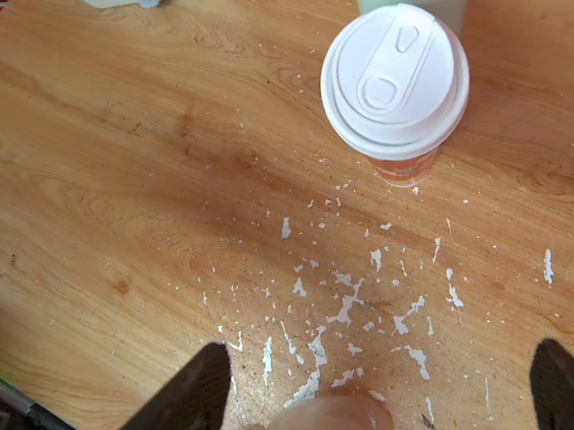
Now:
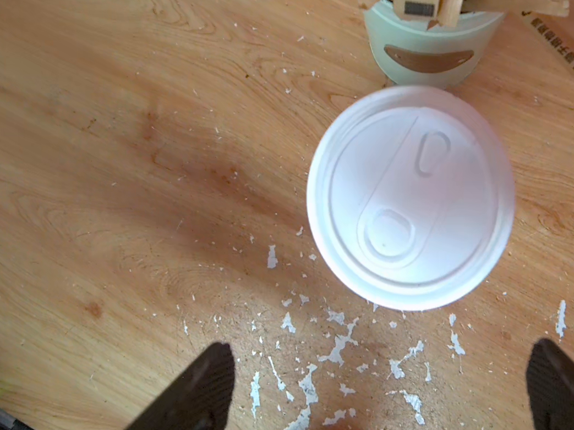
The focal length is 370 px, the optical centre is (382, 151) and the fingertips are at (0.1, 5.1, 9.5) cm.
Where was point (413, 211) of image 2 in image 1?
[397, 77]
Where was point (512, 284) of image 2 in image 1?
[500, 237]
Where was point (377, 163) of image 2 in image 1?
[368, 47]
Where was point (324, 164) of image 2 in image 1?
[331, 56]
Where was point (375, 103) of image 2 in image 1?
[366, 14]
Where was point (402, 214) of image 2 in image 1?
[389, 79]
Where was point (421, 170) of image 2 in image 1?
[400, 49]
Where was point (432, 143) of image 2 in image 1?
[406, 32]
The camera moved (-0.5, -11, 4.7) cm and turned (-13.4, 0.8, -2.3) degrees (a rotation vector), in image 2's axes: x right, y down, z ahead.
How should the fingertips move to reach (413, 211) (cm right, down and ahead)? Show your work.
Same point in image 1: (397, 77)
Lens distortion: small
Without the rotation = (397, 77) rotated by (13.4, -0.8, 2.3) degrees = (398, -19)
Shift in y = -19 - 211 = -230 px
Pixels from centre = -19 - 151 = -170 px
Depth = (focal length × move down - pixels from centre × move ahead) / shift = (370 × (-11) - (-170) × 4.7) / (-230) = (-4070 - (-799)) / (-230) = -3271 / (-230) = 14.2 cm
Right of the camera = (x - centre x) × depth / focal length = (413 - 382) × 14.2 / 370 = 1.2 cm
Down from the camera = (y - centre y) × depth / focal length = (211 - 151) × 14.2 / 370 = 2.3 cm
From the fingertips = (right, down, depth) - fingertips = (1.2, 2.3, 14.2) - (0.1, 5.1, 9.5) = (1.1, -2.8, 4.7) cm
Between the fingers? no
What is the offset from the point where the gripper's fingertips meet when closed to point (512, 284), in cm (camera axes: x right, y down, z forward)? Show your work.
Same point in image 1: (500, 237)
Lens distortion: small
Without the rotation = (500, 237) rotated by (13.4, -0.8, 2.3) degrees = (489, 153)
Shift in y = 153 - 284 = -131 px
Pixels from centre = 153 - 151 = 2 px
Depth = (focal length × move down - pixels from centre × move ahead) / shift = (370 × (-11) - 2 × 4.7) / (-131) = (-4070 - 9.4) / (-131) = -4079.4 / (-131) = 31.1 cm
Right of the camera ≈ 10.9 cm
Down from the camera ≈ 10.4 cm
From the fingertips = (right, down, depth) - fingertips = (10.9, 10.4, 31.1) - (0.1, 5.1, 9.5) = (10.8, 5.3, 21.6) cm
Between the fingers? no
